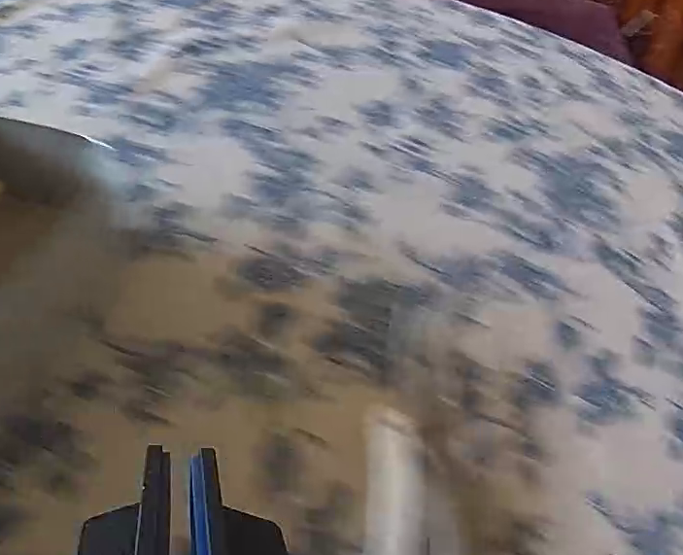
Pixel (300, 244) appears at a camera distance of 0.295 metres.
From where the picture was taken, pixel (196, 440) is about 0.215 metres away.
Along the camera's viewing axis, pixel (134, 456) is 0.204 metres out.
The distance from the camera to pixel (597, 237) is 0.349 metres.
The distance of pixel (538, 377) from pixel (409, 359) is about 0.065 metres.
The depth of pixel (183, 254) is 0.277 metres.
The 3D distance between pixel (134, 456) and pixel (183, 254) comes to 0.107 metres.
